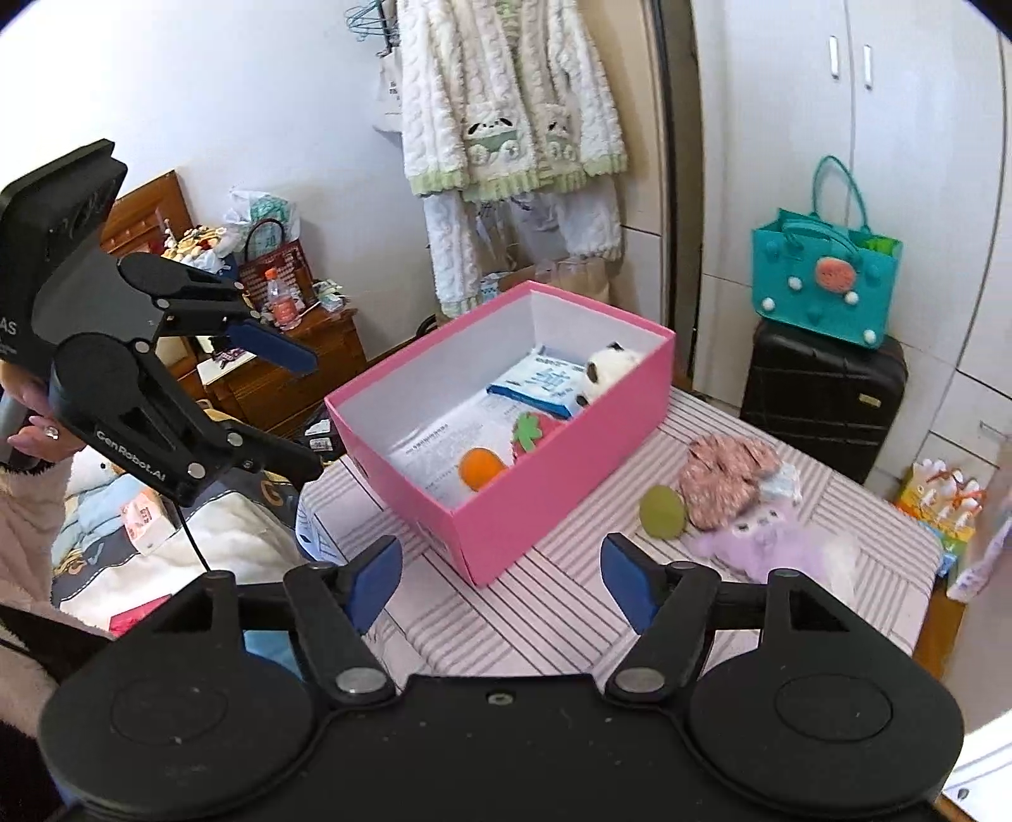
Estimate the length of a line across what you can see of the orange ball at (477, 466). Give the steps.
Real size ~ 3.9 cm
Opposite edges: (462, 479), (494, 454)
Size in pixels = sqrt((494 - 462)**2 + (479 - 454)**2) = 41 px
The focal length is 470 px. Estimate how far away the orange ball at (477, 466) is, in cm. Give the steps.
Distance from the camera = focal length * real size / size in pixels = 470 * 3.9 / 41 = 44.7 cm
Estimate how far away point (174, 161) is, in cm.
94.3
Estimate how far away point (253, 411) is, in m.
1.158
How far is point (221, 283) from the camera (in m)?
0.232
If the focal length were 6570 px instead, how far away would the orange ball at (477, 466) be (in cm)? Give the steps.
Distance from the camera = focal length * real size / size in pixels = 6570 * 3.9 / 41 = 625.0 cm
